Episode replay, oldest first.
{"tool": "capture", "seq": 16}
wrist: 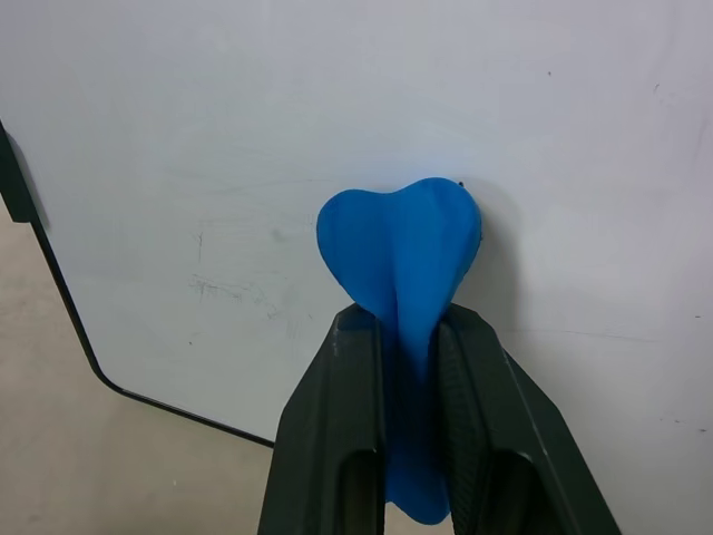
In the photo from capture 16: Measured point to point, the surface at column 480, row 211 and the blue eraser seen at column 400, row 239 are 25 mm apart.
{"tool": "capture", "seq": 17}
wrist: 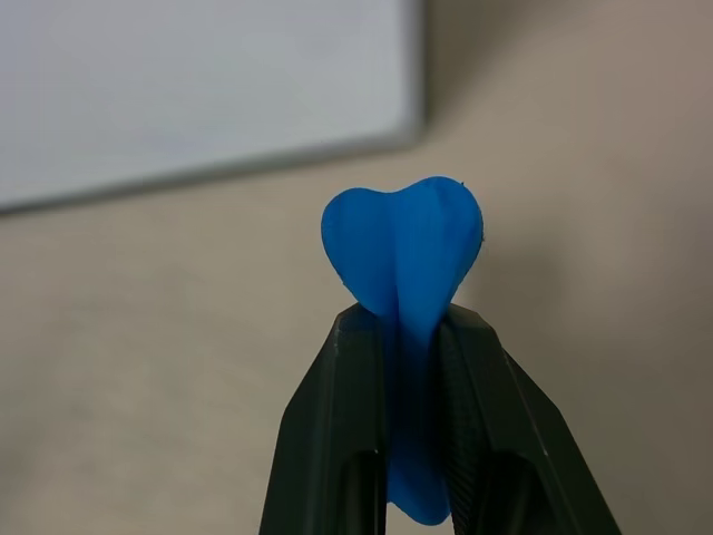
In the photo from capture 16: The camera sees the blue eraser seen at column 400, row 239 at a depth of 87 mm.
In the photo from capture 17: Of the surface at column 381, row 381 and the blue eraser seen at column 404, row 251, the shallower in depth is the surface at column 381, row 381.
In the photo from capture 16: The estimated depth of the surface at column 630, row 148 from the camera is 84 mm.
